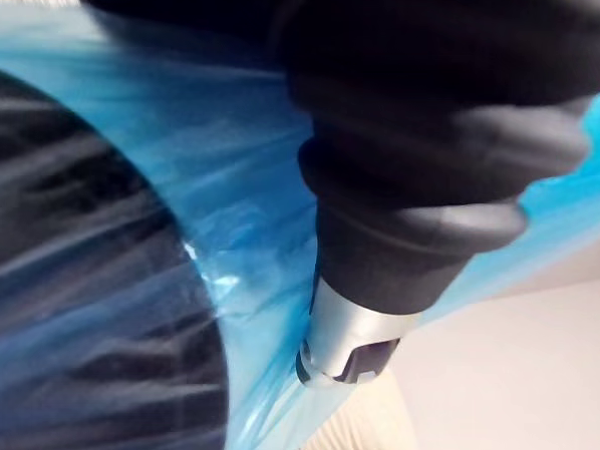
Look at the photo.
- So how far away from us is the spot at pixel column 323, row 182 in this picture? Measure in meters. No need to be exact.
- 0.08 metres
- am i right that the spot at pixel column 0, row 407 is further from camera than the spot at pixel column 372, row 412
Answer yes or no.
- no
- Would you say the spot at pixel column 407, row 110 lies more than 0.047 metres from where the camera is? Answer yes or no.
- yes
- How much distance lies between the spot at pixel column 505, row 145 and the spot at pixel column 514, row 179, point to point? Measure in meters. No need to be exact.
- 0.01 metres
